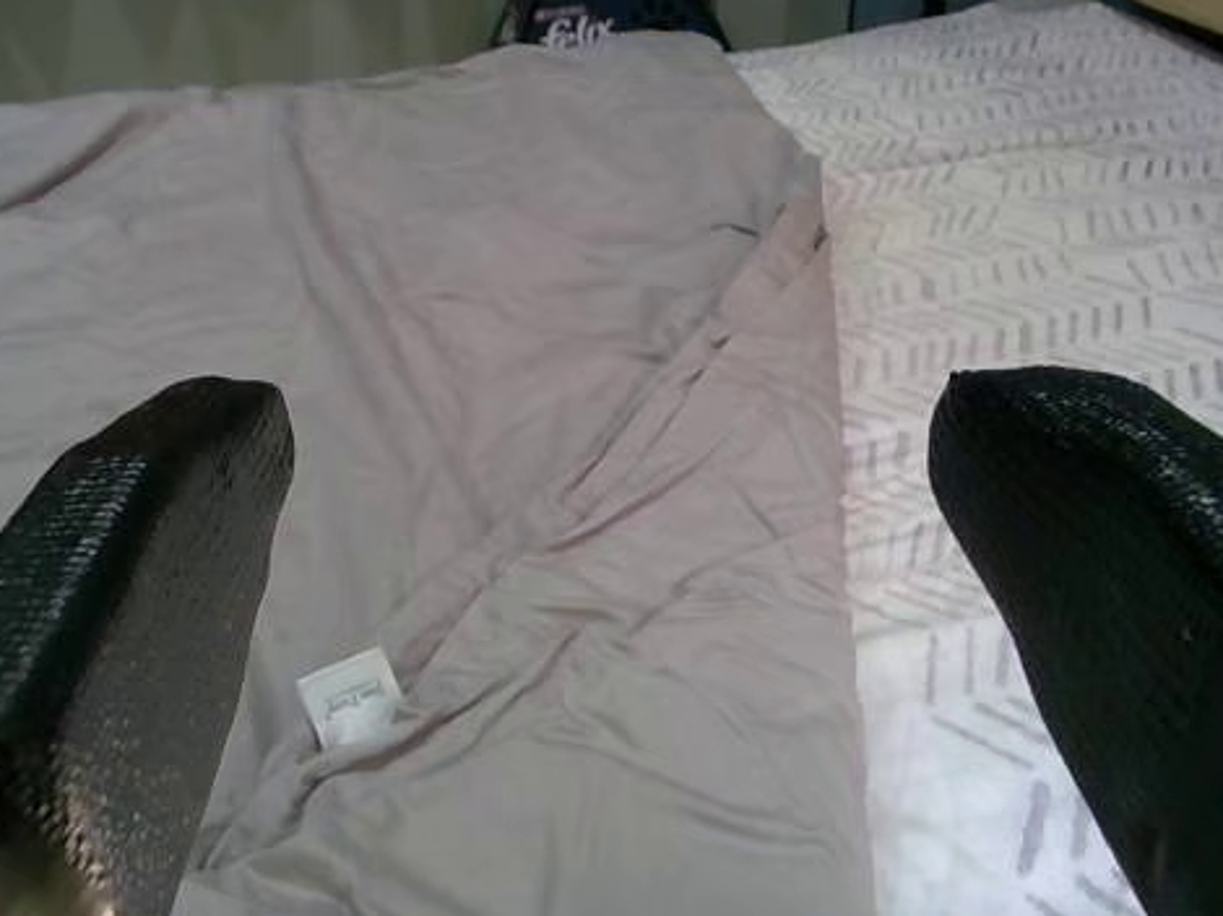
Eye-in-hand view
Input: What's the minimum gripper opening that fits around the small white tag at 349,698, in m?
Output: 0.036 m or so.
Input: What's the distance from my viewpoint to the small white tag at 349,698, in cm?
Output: Estimated at 40.4 cm.
